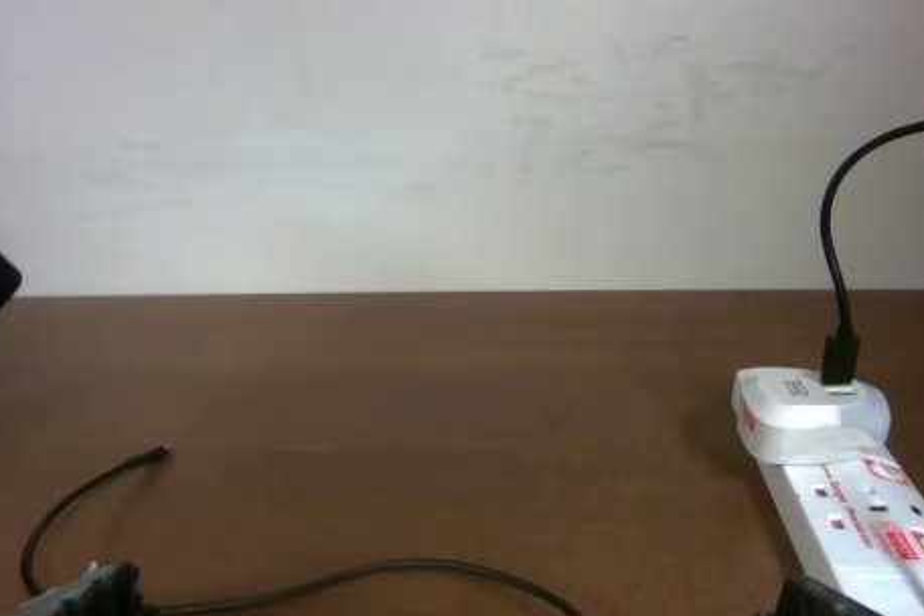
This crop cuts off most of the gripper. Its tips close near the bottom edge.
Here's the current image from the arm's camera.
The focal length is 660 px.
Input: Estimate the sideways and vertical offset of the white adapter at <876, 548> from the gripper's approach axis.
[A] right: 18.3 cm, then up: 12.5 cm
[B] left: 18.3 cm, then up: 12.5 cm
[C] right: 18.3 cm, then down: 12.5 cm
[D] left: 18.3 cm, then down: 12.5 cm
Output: [C]
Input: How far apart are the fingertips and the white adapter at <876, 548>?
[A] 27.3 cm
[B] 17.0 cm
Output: [A]
